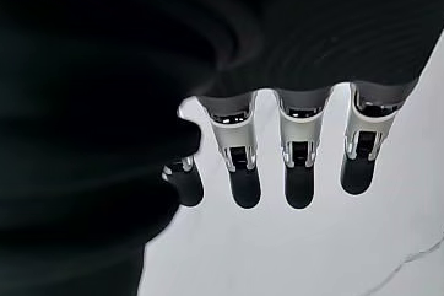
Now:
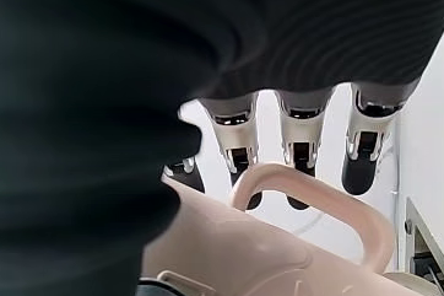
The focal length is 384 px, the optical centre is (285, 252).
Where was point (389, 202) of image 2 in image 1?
out of view
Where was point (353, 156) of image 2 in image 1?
on the gripper
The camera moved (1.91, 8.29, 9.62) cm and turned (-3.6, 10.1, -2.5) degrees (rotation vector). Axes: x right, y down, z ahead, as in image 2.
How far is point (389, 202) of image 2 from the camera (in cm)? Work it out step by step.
In image 1: out of view, so can't triangulate
Estimated depth ≈ 79.8 cm
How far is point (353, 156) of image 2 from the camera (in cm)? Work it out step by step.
In image 1: it moves with the camera, so can't triangulate
Estimated depth ≈ 16.8 cm
